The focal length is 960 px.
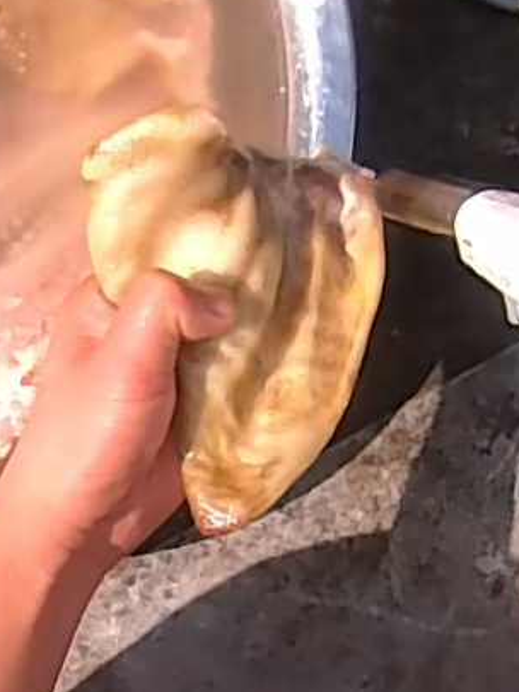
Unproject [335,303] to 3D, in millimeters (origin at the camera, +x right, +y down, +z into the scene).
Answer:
(29, -16, 372)

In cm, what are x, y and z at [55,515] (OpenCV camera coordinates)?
(-7.0, 5.8, 32.3)

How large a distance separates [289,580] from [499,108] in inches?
13.65

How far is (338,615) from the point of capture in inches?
23.59

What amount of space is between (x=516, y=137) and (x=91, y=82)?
0.304 meters

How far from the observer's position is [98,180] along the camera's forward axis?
1.097 ft

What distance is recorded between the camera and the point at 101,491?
12.66 inches

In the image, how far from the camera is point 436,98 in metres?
0.664

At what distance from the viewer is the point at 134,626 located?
0.575 meters

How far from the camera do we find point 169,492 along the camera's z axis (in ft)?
1.174

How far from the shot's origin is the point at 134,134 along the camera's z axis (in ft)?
1.059

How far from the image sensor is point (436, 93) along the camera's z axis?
66.4 centimetres

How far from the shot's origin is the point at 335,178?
393 mm

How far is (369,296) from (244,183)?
2.57 inches

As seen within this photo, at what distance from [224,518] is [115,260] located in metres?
0.099

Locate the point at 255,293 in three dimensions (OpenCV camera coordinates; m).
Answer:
(-0.002, -0.018, 0.346)

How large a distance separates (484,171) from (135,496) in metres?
0.414
